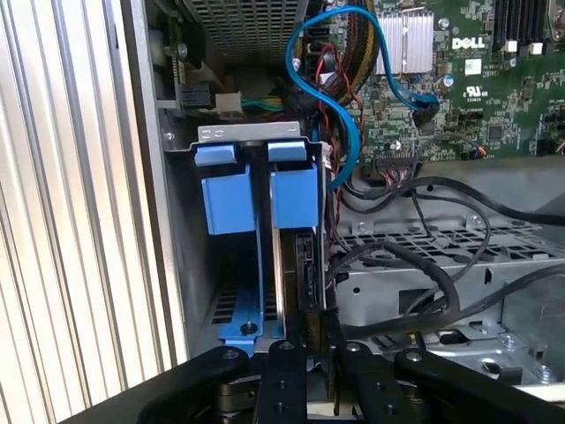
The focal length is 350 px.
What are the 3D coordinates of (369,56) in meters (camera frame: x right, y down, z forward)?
(0.054, -0.099, 0.216)

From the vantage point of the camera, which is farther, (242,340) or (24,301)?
(24,301)

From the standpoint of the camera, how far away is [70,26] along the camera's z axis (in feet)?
0.899

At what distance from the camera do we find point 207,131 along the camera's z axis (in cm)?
15.1

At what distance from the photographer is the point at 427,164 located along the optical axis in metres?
0.304

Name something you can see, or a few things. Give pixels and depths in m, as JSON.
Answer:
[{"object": "disk", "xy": [306, 269], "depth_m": 0.172}]

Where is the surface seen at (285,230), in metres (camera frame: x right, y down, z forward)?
(0.002, 0.007, 0.166)

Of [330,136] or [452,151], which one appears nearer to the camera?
[330,136]

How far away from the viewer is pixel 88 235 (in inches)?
12.21

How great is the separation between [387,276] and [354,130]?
0.341 ft

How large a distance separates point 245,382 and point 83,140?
0.892 ft

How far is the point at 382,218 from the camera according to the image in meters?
0.314

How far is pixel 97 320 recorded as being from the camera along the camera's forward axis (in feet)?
1.071

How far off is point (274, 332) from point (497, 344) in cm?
14.4

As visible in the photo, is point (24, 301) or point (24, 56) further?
point (24, 301)

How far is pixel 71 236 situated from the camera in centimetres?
30.9

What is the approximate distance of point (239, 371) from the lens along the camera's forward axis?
103 millimetres

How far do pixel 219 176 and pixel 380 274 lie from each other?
0.428 ft
